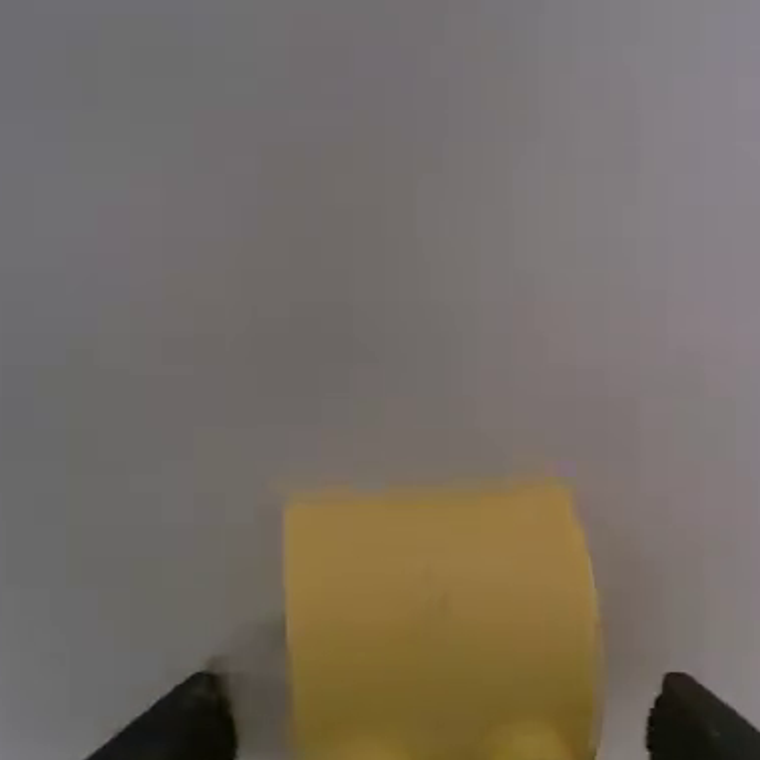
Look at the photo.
- the studded yellow block seen at 441,639 in-plane fingertip correction (millimeters): right 0, up 22
